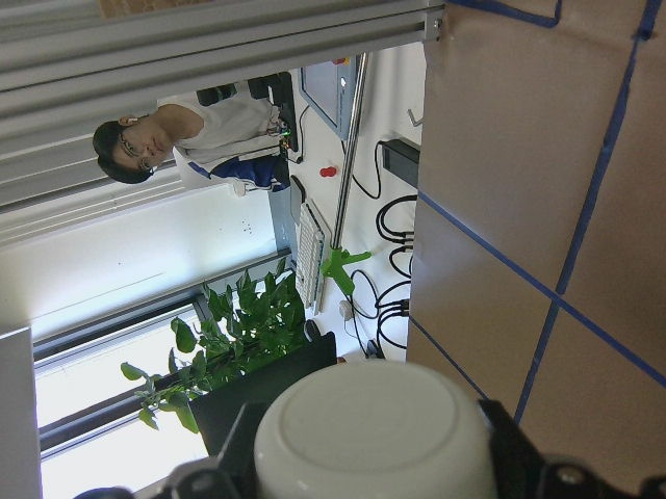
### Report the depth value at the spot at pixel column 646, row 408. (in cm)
It's 43.8 cm away.

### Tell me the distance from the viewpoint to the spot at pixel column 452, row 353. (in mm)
Depth: 724 mm.

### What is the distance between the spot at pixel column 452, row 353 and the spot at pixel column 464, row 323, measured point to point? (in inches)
Close to 3.2 in.

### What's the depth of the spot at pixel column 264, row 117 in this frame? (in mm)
Approximately 1532 mm.

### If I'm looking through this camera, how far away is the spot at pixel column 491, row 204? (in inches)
About 21.0 in from the camera.

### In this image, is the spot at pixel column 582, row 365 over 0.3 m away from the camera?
Yes.

